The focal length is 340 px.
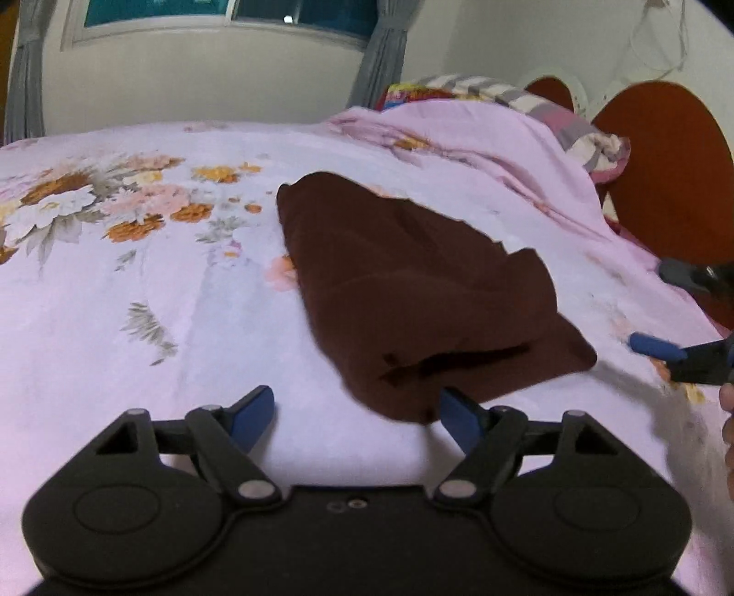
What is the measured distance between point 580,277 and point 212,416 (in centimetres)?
50.3

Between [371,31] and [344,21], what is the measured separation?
0.162 metres

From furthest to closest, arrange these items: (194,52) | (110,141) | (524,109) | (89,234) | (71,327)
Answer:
1. (194,52)
2. (524,109)
3. (110,141)
4. (89,234)
5. (71,327)

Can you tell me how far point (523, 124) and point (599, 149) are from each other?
0.943 feet

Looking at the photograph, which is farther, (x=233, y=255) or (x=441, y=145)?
(x=441, y=145)

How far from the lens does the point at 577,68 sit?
2.808ft

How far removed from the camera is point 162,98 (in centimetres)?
119.4

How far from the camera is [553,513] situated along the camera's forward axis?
0.048 meters

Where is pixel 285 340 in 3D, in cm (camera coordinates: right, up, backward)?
(-4.6, -1.9, -21.1)

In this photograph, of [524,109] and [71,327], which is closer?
[71,327]

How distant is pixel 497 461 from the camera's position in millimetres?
68

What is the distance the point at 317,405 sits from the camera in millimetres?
176

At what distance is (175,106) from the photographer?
49.11 inches

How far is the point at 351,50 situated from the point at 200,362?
1.842 m

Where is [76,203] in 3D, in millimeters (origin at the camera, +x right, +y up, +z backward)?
(-342, 129, -295)

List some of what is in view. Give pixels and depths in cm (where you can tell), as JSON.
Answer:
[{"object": "red-brown headboard", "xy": [665, 161]}, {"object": "dark brown folded garment", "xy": [413, 294], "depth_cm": 18.3}, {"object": "bunched pink blanket", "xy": [482, 138], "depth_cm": 65.6}, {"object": "pink floral bedsheet", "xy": [138, 294], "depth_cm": 20.9}]

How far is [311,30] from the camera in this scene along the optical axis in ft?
4.189

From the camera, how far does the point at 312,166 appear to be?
0.529 m
